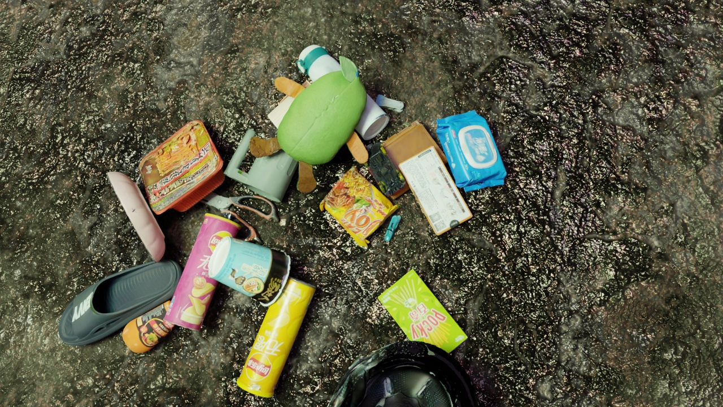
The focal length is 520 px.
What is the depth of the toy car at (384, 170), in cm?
97.9
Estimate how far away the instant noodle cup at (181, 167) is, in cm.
103.2
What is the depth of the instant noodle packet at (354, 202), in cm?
99.6
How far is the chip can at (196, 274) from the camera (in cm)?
97.7
